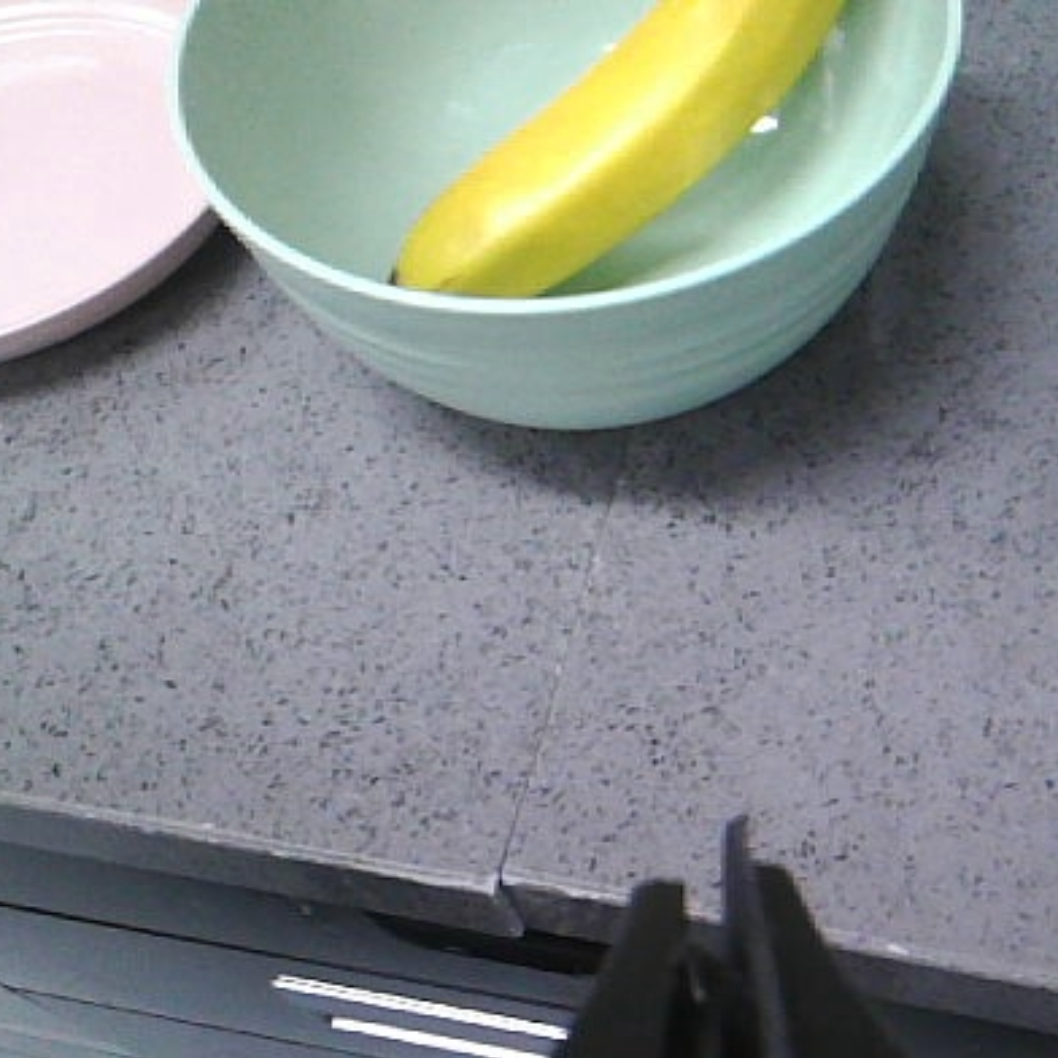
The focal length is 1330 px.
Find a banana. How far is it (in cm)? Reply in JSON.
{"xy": [635, 133], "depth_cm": 36.0}
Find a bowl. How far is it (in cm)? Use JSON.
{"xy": [330, 114], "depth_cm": 38.0}
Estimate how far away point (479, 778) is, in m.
0.33
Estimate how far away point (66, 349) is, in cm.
41.0
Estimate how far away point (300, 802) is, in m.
0.33
